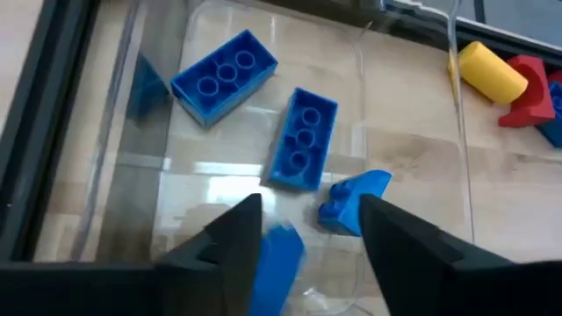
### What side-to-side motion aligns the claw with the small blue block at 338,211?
2.4 cm right

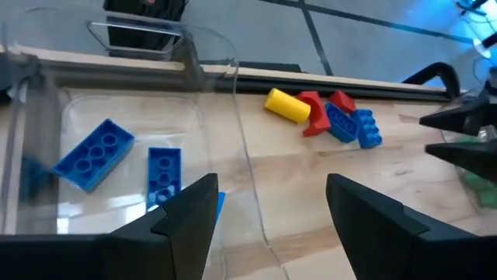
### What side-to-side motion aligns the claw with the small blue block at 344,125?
13.3 cm right

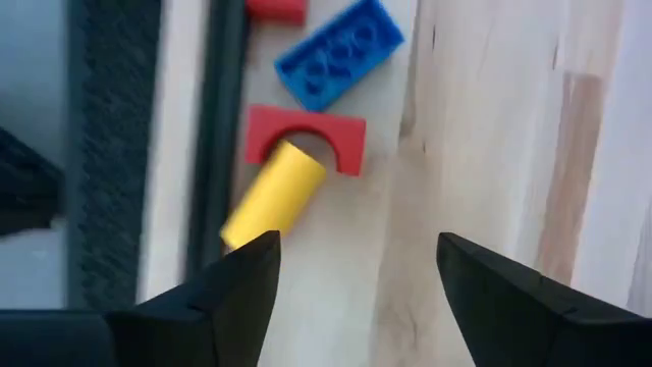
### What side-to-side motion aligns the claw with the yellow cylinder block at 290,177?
2.9 cm left

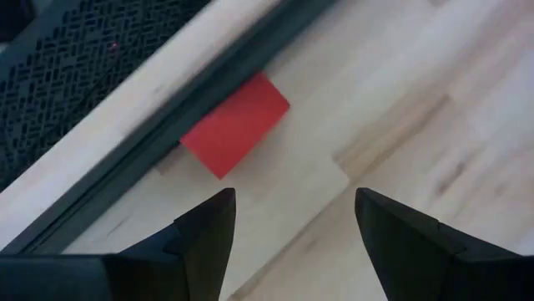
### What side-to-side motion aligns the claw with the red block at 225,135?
3.5 cm left

